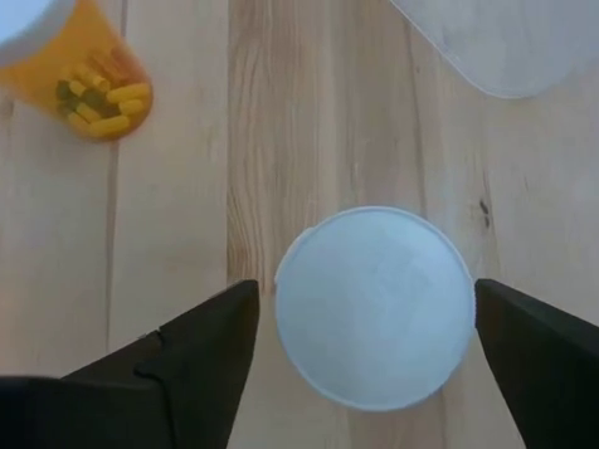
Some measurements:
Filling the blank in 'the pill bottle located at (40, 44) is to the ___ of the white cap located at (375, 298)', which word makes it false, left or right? right
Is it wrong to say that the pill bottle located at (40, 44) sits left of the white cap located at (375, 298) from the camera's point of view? no
